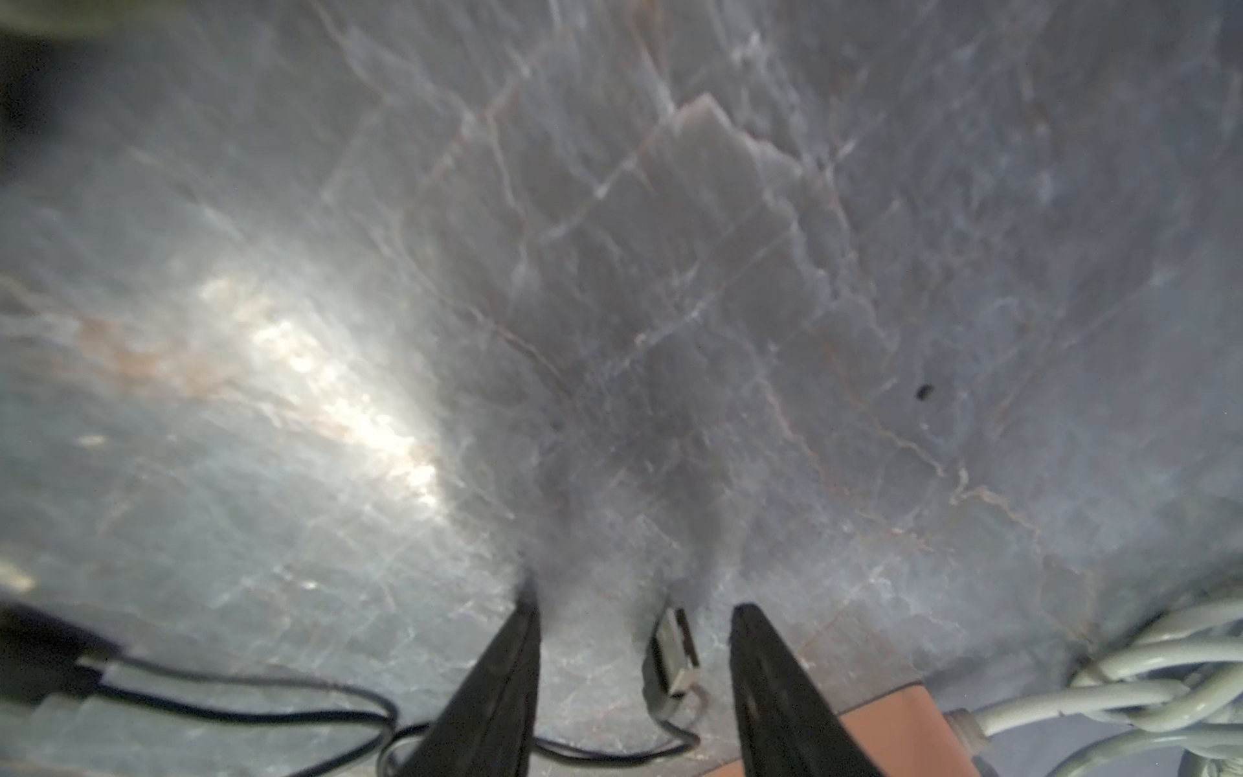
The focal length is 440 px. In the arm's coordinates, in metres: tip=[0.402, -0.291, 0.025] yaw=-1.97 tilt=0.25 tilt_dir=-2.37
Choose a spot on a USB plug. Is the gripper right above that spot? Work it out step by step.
USB plug: at (671, 649)
Where the gripper would land: (620, 602)
Offset right in the image ≈ 0.010 m
Offset up in the image ≈ -0.006 m
Image right, in the arm's axes = (cos(yaw), sin(yaw)) = (cos(-1.97), sin(-1.97)) = (-0.389, -0.921)
Image up, in the arm's axes = (-sin(yaw), cos(yaw)) = (0.921, -0.389)
Move = offset right × image right + offset up × image up = 0.010 × (-0.389, -0.921) + (-0.006) × (0.921, -0.389) = (-0.009, -0.007) m
Target = tip + move = (0.402, -0.291) + (-0.009, -0.007) = (0.393, -0.298) m
Distance to move = √((-0.009)² + (-0.007)²) = 0.011 m
Lined up (within 0.02 m)? 0.011 < 0.02, so yes
